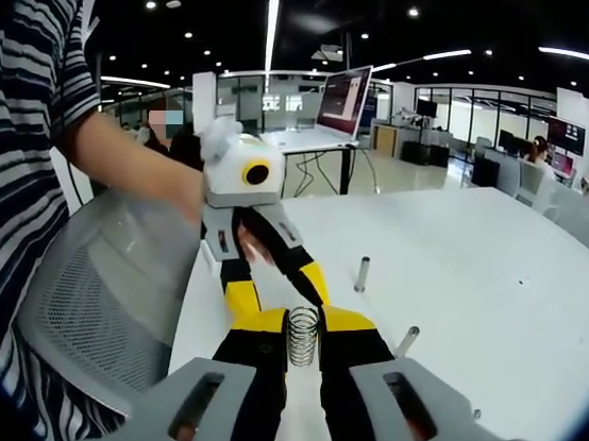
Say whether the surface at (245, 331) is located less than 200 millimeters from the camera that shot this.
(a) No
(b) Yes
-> b
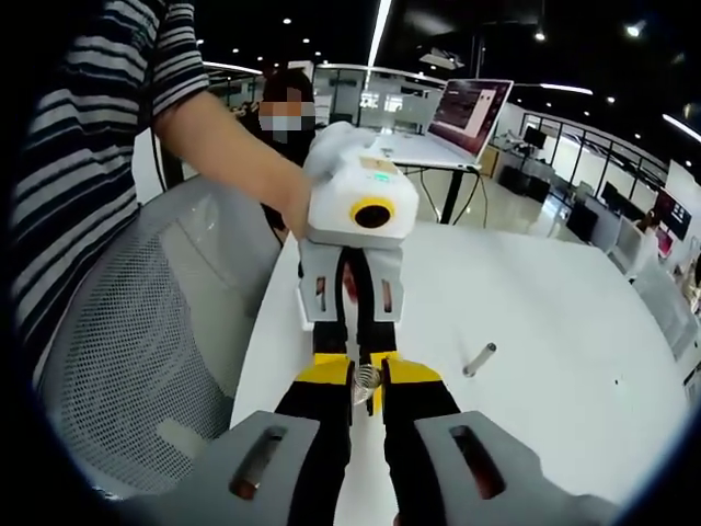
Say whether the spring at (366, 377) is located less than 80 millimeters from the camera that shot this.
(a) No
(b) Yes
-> a
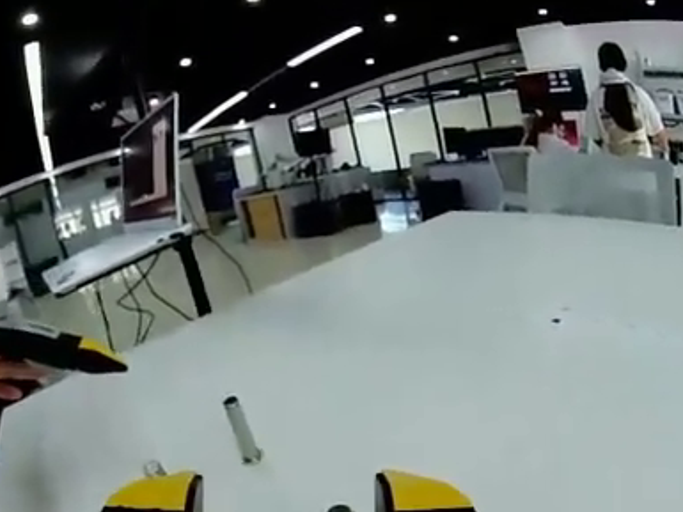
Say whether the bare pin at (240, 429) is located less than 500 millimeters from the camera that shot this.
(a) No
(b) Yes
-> b
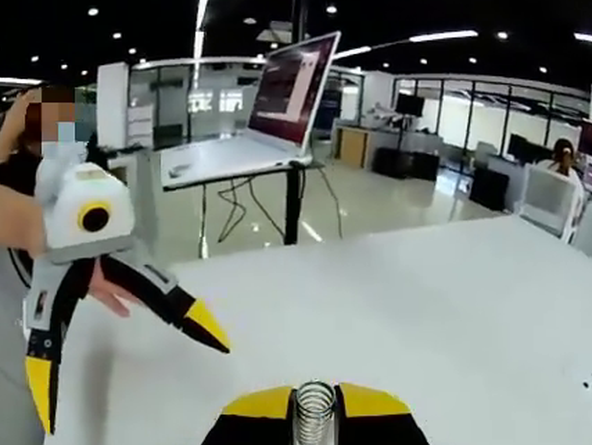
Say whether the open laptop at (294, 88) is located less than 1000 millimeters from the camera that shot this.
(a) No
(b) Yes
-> b
